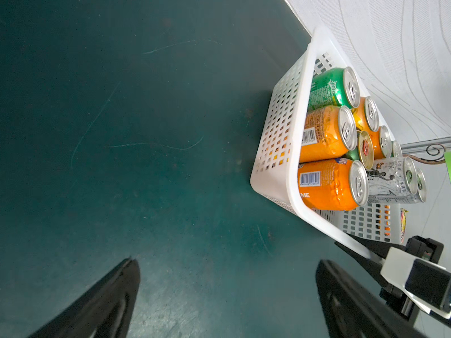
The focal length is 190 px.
<question>Counting pixel columns from the left edge, does the green can seen at (x=335, y=86) come after the middle column?</question>
<answer>Yes.</answer>
<question>If the orange can seen at (x=333, y=186) were moved to the opposite side of the gripper, would it then be to the left of the gripper from the camera's view?</question>
<answer>Yes.</answer>
